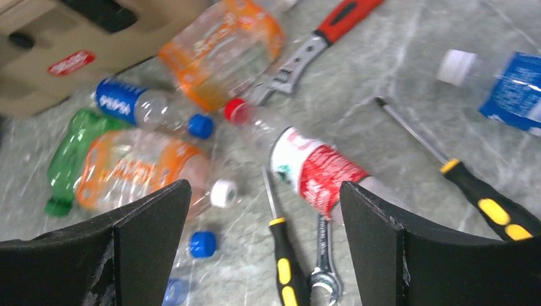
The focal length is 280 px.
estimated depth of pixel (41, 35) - 341 millimetres
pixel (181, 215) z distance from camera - 138 millimetres
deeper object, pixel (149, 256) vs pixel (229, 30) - pixel (229, 30)
